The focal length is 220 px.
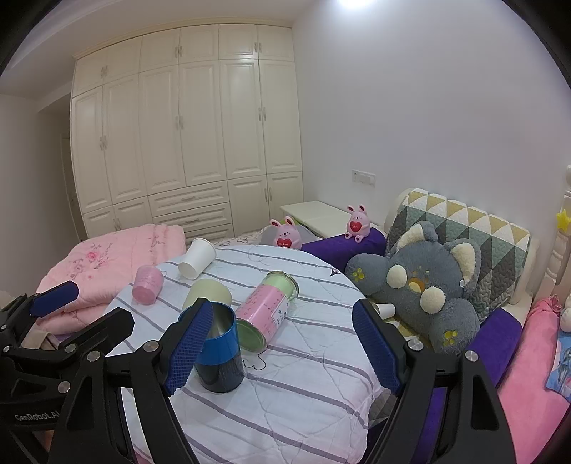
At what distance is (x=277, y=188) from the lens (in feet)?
7.219

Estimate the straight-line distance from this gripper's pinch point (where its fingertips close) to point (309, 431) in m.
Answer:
0.180

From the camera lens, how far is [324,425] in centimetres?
18.4

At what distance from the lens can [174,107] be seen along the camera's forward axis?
1523mm

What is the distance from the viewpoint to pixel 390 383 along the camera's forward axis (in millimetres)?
66

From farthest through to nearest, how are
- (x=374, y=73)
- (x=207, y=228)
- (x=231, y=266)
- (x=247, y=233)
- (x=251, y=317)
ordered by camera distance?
(x=247, y=233), (x=207, y=228), (x=374, y=73), (x=231, y=266), (x=251, y=317)

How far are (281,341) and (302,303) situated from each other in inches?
3.82

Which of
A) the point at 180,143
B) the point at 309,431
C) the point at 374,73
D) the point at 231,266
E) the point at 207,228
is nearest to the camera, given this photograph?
the point at 309,431

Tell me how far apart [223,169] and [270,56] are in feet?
4.243

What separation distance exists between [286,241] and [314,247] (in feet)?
0.477

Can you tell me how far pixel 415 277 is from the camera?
26.45 inches

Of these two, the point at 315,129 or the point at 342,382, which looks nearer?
the point at 342,382

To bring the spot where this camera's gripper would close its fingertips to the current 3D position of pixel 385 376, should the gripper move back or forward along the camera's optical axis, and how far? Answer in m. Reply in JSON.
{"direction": "back", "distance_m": 0.059}

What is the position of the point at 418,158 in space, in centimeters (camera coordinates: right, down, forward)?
(71.0, -45.1, 92.5)

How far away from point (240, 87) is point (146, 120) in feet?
3.016

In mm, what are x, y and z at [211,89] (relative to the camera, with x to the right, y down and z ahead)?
(-646, -1421, 1572)

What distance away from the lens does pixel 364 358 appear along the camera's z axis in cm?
26.7

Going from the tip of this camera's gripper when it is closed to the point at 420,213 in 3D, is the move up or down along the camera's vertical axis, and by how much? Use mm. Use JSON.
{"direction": "up", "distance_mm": 172}

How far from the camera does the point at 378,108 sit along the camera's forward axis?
3.478 ft

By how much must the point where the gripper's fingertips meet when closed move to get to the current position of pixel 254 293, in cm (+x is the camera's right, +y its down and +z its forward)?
(-4.3, 3.8, 20.4)

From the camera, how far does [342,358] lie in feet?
0.885

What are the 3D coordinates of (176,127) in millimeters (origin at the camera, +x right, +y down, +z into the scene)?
(-945, -1046, 1608)

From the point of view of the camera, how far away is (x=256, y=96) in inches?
68.80

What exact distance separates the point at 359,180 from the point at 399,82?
29.38 inches

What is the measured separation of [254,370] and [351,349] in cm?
14.1

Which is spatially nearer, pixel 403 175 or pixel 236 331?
pixel 236 331

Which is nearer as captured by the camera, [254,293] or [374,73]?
[254,293]
